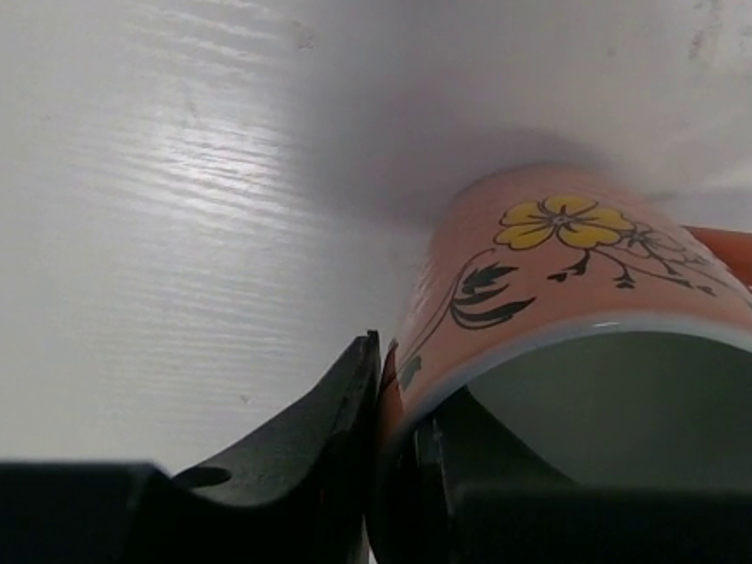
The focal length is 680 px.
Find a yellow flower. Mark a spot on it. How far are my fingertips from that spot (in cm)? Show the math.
Where the fingertips would meet: at (400, 352), depth ≈ 14.9 cm
Yellow flower: at (585, 225), depth ≈ 11.9 cm
Forward = object depth - fingertip depth = 11.9 - 14.9 = -3.0 cm
Right of the fingertips ≈ 3.4 cm
Down from the fingertips ≈ -2.6 cm
Straight-line distance = sqrt(forward^2 + right^2 + down^2) = sqrt((-3.0)^2 + 3.4^2 + (-2.6)^2) = 5.2 cm
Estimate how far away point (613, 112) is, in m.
0.188
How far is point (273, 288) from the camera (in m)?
0.202
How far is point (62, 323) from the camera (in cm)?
20.0
